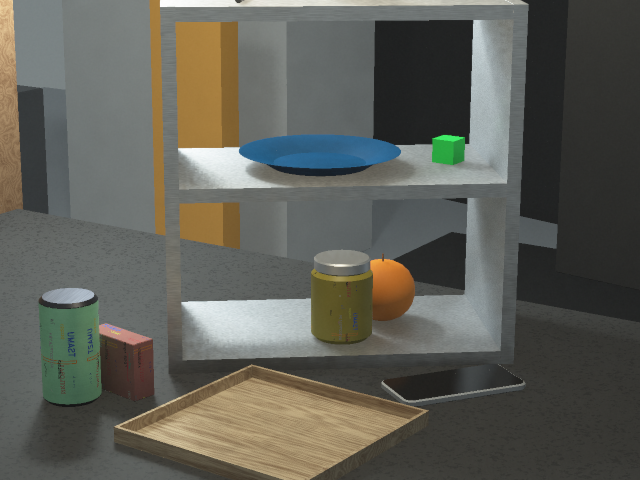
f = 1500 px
Operator: Estimate the real-world distance between the jar near column 341, row 297 and the block near column 448, row 149. Measure in centimetres. Roughly is fine.
Robot: Close to 23cm.
Operator: How far is the can near column 70, row 347 located from pixel column 127, row 62, in centimetres? Roughly is fine.
Robot: Roughly 309cm.
Operator: Tell me the distance from the viewpoint to pixel column 127, row 62. Measure in centimetres. Roughly is fine.
Robot: The camera is 466cm from pixel column 127, row 62.
Operator: depth of the plate near column 319, row 153
Measure in centimetres. Roughly is fine.
Robot: 190cm or so.
Operator: camera to the jar near column 341, row 297 distance pls
Measure in centimetres. Roughly is fine.
Robot: About 182cm from the camera.
Operator: Please report the distance between the lens and the block near column 448, row 149. Measure in centimetres. Roughly is fine.
Robot: It's 186cm away.
Operator: What's the distance from my viewpoint to the can near column 70, row 347, in centimetres? Roughly is fine.
Robot: About 166cm.
Operator: Quick check: how far is pixel column 329, row 438 from the plate near column 319, row 153, in centimetres? Roughly is fine.
Robot: About 44cm, straight-line.
